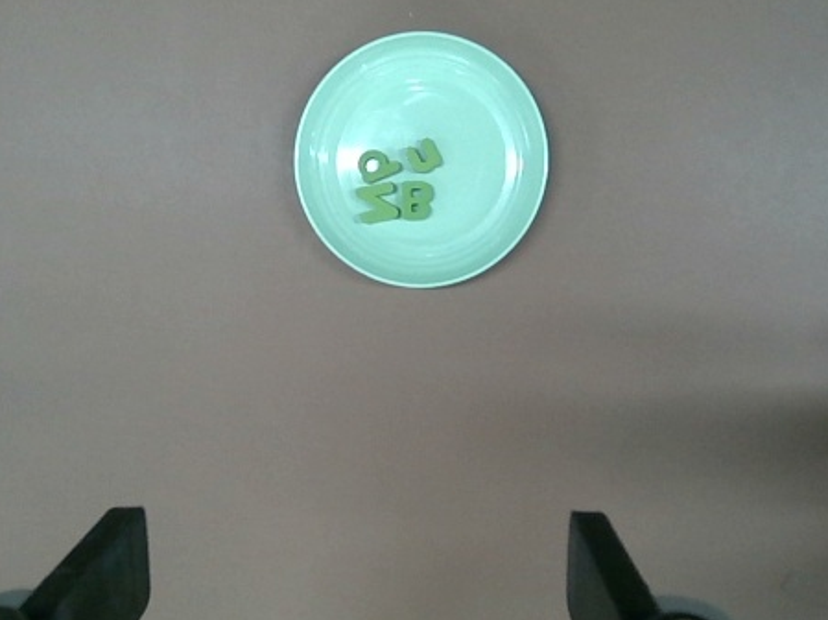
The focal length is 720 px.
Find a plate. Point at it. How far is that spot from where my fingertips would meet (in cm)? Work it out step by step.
Where the fingertips would meet: at (357, 551), depth ≈ 16.4 cm
Plate: at (423, 143), depth ≈ 58.0 cm
Forward = object depth - fingertip depth = 58.0 - 16.4 = 41.6 cm
Right of the fingertips ≈ 2.7 cm
Down from the fingertips ≈ -17.4 cm
Distance = √(forward² + right² + down²) = √(41.6² + 2.7² + (-17.4)²) = 45.2 cm
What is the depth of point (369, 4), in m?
0.578
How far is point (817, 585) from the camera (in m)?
0.605
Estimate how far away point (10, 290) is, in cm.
61.0
